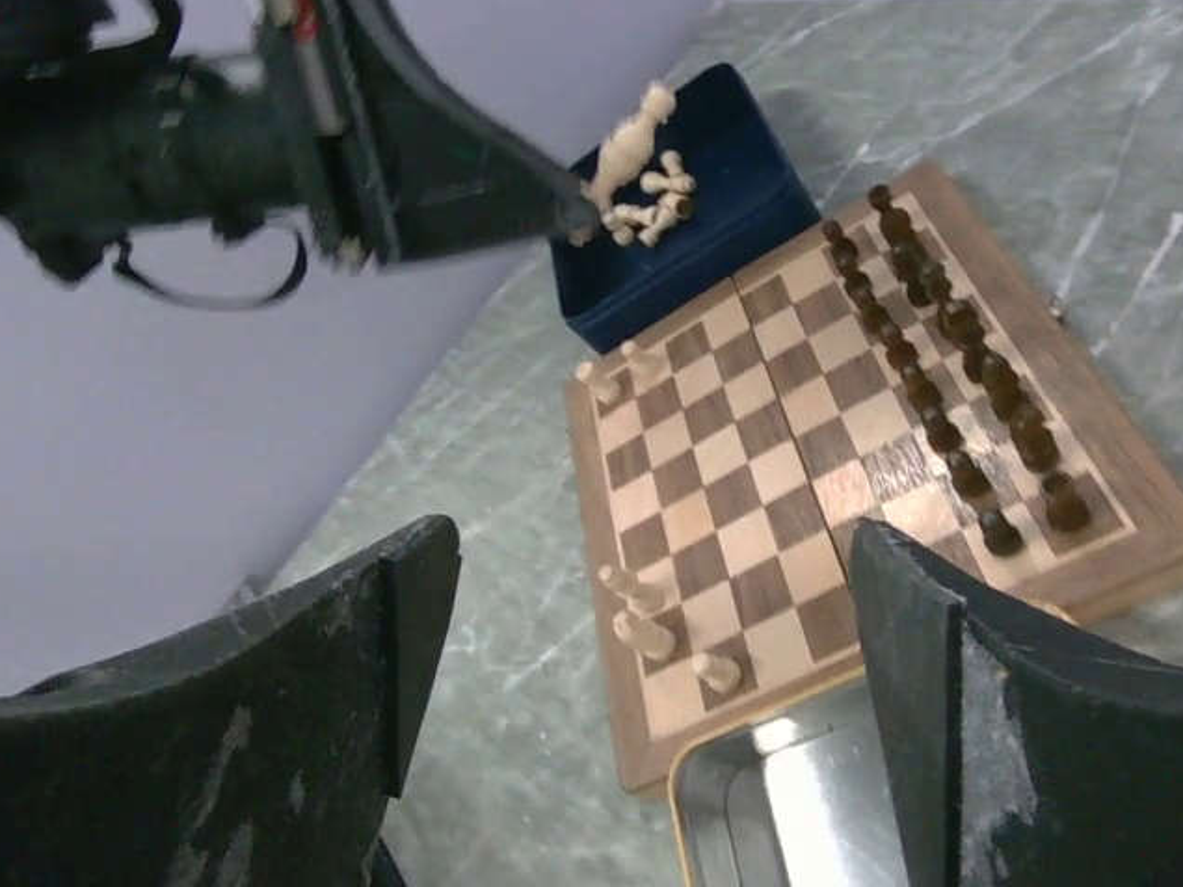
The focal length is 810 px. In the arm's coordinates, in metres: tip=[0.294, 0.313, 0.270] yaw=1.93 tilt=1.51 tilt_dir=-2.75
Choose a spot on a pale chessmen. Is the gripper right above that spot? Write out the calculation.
Pale chessmen: at (627, 147)
Going straight down, the gripper lands at: (998, 803)
Offset right in the image ≈ -0.047 m
Offset up in the image ≈ 0.213 m
Image right, in the arm's axes = (cos(yaw), sin(yaw)) = (cos(1.93), sin(1.93)) = (-0.352, 0.936)
Image up, in the arm's axes = (-sin(yaw), cos(yaw)) = (-0.936, -0.352)
Move = offset right · image right + offset up · image up = -0.047 · (-0.352, 0.936) + 0.213 · (-0.936, -0.352) = (-0.183, -0.119) m
Goal = tip + move = (0.294, 0.313) + (-0.183, -0.119) = (0.111, 0.194) m
Length of the move = √((-0.183)² + (-0.119)²) = 0.218 m
Lined up (within 0.02 m)? 0.218 ≥ 0.02, so no
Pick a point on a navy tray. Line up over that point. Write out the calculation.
Navy tray: at (720, 237)
Going straight down, the gripper lands at: (998, 803)
Offset right in the image ≈ -0.084 m
Offset up in the image ≈ 0.335 m
Image right, in the arm's axes = (cos(yaw), sin(yaw)) = (cos(1.93), sin(1.93)) = (-0.352, 0.936)
Image up, in the arm's axes = (-sin(yaw), cos(yaw)) = (-0.936, -0.352)
Move = offset right · image right + offset up · image up = -0.084 · (-0.352, 0.936) + 0.335 · (-0.936, -0.352) = (-0.284, -0.197) m
Goal = tip + move = (0.294, 0.313) + (-0.284, -0.197) = (0.010, 0.116) m
Length of the move = √((-0.284)² + (-0.197)²) = 0.346 m
Already lined up (within 0.02 m)? 0.346 ≥ 0.02, so no
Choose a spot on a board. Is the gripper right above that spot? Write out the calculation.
Board: at (748, 449)
Going straight down, the gripper lands at: (998, 803)
Offset right in the image ≈ -0.089 m
Offset up in the image ≈ 0.190 m
Image right, in the arm's axes = (cos(yaw), sin(yaw)) = (cos(1.93), sin(1.93)) = (-0.352, 0.936)
Image up, in the arm's axes = (-sin(yaw), cos(yaw)) = (-0.936, -0.352)
Move = offset right · image right + offset up · image up = -0.089 · (-0.352, 0.936) + 0.190 · (-0.936, -0.352) = (-0.147, -0.150) m
Goal = tip + move = (0.294, 0.313) + (-0.147, -0.150) = (0.147, 0.163) m
Length of the move = √((-0.147)² + (-0.150)²) = 0.210 m
Lined up (within 0.02 m)? 0.210 ≥ 0.02, so no
